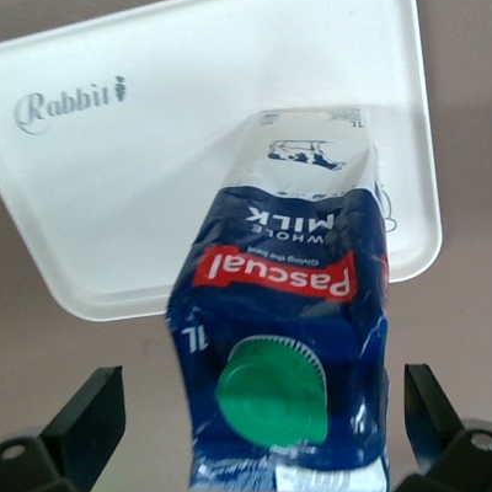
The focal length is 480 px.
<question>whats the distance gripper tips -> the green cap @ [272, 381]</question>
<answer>roughly 3.3 centimetres</answer>
